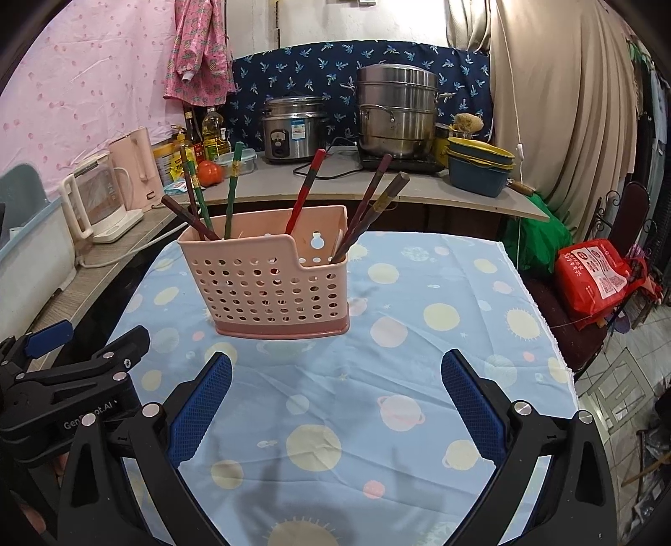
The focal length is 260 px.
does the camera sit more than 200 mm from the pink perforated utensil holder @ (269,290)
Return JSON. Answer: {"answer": true}
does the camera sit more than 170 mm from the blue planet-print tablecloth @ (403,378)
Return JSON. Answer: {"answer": true}
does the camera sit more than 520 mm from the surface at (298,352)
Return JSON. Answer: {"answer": false}
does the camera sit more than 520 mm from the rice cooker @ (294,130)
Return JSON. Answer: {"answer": true}
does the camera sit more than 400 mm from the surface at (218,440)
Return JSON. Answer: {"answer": false}
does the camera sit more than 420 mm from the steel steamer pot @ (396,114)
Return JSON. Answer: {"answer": true}
